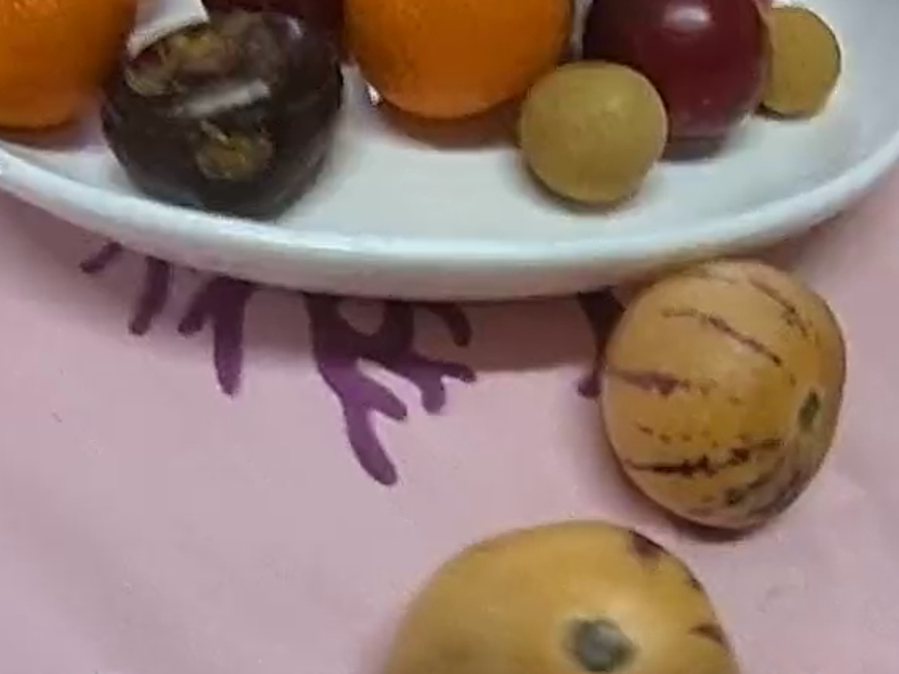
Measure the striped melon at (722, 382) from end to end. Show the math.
Actual span ~ 4.1 cm
Edge pixels: (700, 529), (741, 261)
Apparent span = sqrt((741 - 700)**2 + (529 - 261)**2) = 271 px
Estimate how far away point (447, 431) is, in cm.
16.3
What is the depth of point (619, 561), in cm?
11.9
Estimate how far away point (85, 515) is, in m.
0.15
